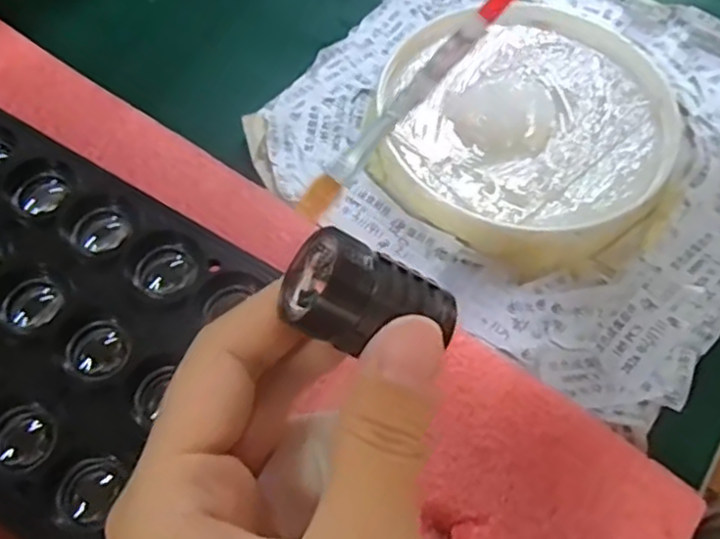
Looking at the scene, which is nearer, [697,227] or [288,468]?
[288,468]

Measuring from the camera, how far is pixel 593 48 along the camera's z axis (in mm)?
303

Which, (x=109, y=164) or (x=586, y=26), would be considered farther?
(x=586, y=26)

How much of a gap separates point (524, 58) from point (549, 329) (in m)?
0.12

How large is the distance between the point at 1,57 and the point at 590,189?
0.26 m

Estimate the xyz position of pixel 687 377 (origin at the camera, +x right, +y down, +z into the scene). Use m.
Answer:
(0.111, 0.037, 0.239)

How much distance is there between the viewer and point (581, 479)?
217mm

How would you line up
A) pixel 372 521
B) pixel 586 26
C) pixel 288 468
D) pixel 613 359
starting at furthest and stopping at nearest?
1. pixel 586 26
2. pixel 613 359
3. pixel 288 468
4. pixel 372 521

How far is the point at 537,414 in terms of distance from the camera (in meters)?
0.23

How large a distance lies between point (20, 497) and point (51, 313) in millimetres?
56

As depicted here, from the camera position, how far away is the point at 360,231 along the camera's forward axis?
0.27 metres

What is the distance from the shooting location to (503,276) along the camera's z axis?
259mm

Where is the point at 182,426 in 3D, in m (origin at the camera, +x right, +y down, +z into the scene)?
(-0.037, 0.033, 0.139)

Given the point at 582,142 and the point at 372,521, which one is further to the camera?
the point at 582,142

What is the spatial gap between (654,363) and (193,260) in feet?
0.54

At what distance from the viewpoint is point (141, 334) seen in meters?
0.20

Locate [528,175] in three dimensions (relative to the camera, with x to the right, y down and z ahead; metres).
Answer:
(0.066, -0.037, 0.270)

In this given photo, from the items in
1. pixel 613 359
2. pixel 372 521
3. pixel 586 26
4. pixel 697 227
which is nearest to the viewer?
pixel 372 521

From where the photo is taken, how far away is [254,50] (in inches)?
12.75

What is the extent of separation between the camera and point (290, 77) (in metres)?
0.31

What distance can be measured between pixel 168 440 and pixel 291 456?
0.125ft

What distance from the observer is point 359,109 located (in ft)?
0.98

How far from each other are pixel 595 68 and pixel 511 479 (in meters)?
0.18
